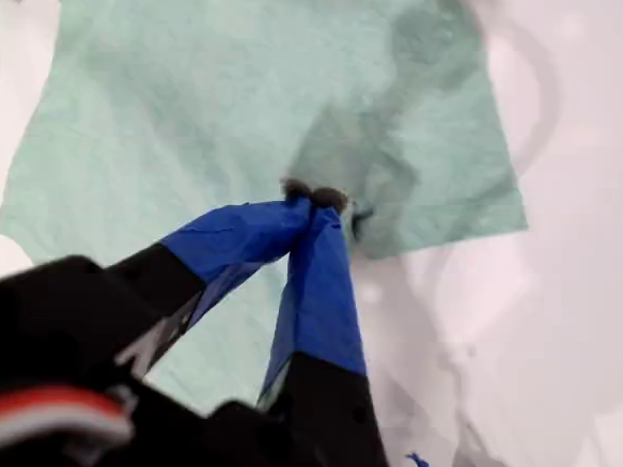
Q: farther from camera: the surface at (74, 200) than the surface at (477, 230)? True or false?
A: True
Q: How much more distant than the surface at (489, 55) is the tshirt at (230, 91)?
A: 0.051 meters
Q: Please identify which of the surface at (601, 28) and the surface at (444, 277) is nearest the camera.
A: The surface at (601, 28)
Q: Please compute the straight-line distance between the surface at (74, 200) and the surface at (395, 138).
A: 0.242 meters
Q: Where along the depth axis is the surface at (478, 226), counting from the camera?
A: 0.284 meters
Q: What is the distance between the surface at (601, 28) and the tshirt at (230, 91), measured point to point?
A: 0.196 meters
